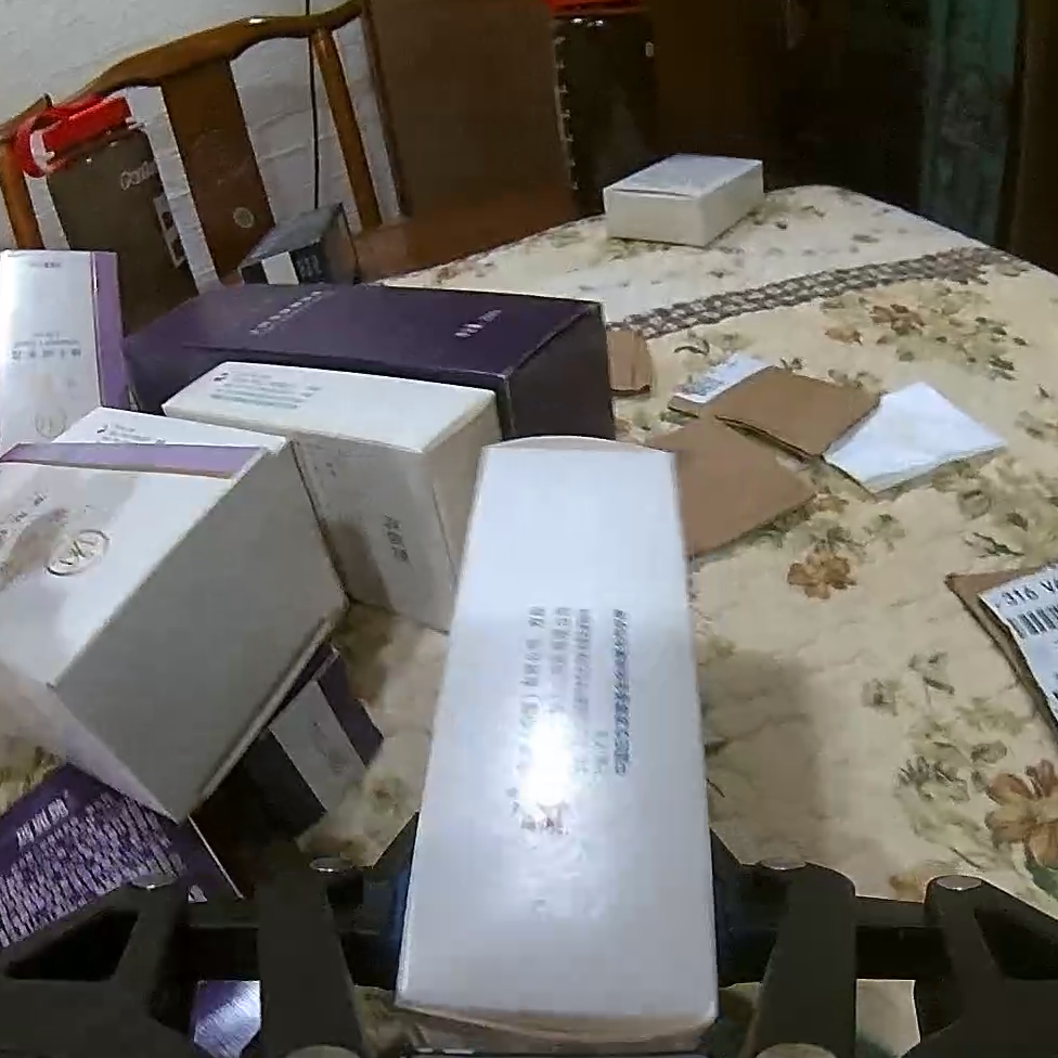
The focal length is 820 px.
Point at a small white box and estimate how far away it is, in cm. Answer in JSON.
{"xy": [557, 914], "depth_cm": 8.9}
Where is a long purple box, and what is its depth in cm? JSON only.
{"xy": [539, 350], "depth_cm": 20.9}
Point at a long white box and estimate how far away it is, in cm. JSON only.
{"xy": [130, 585], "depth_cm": 12.6}
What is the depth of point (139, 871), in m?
0.14
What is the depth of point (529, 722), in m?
0.11
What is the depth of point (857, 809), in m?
0.17
